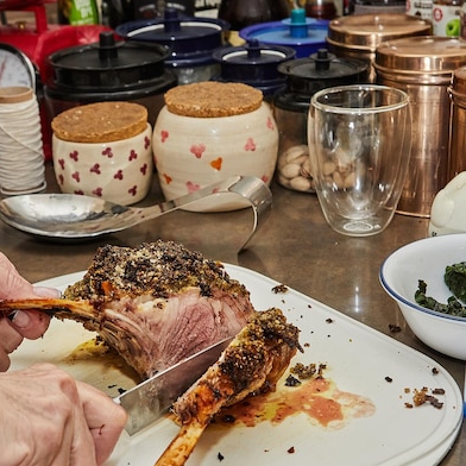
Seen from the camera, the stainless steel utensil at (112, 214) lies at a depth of 1.15 metres.
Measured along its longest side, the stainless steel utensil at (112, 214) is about 0.23 metres.
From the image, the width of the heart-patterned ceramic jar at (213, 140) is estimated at 0.11 metres.
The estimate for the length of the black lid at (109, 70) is 0.11 metres.
